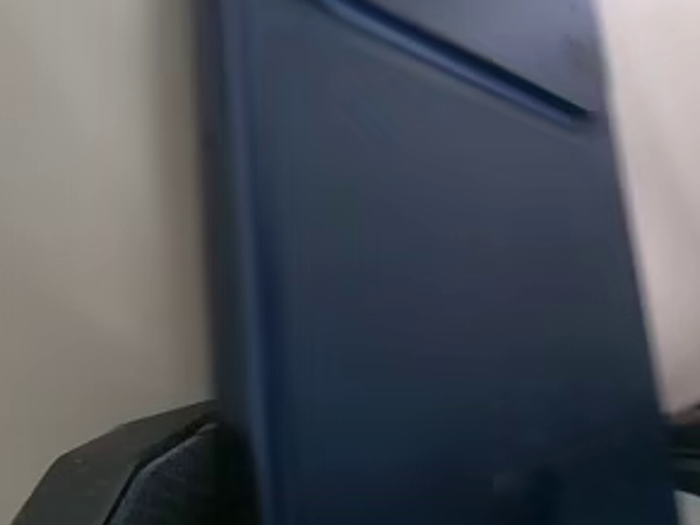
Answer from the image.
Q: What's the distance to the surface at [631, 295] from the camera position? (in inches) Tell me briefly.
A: The range from the camera to the surface at [631, 295] is 5.5 inches.
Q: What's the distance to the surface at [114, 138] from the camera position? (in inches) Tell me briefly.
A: The range from the camera to the surface at [114, 138] is 4.5 inches.
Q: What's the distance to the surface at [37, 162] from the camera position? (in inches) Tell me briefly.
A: The range from the camera to the surface at [37, 162] is 4.2 inches.
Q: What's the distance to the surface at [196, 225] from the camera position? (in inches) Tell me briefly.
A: The range from the camera to the surface at [196, 225] is 4.6 inches.
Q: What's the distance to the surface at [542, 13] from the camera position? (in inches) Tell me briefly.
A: The range from the camera to the surface at [542, 13] is 5.7 inches.
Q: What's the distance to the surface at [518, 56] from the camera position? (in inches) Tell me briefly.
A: The range from the camera to the surface at [518, 56] is 5.4 inches.
